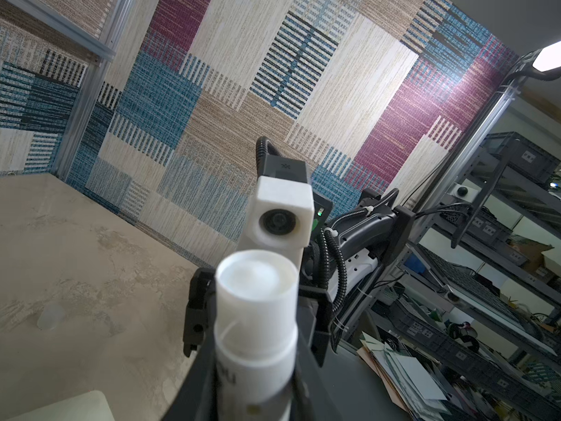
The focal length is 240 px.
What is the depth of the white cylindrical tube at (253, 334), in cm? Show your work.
Physical size ≈ 2.4 cm
Edge pixels: (214, 334), (297, 334)
Size in the image = 297 - 214 = 83 px
Distance = focal length × physical size / size in the image = 240 × 2.4 / 83 = 6.9 cm
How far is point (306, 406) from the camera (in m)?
0.060
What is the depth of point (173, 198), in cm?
76.2
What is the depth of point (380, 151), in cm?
68.4
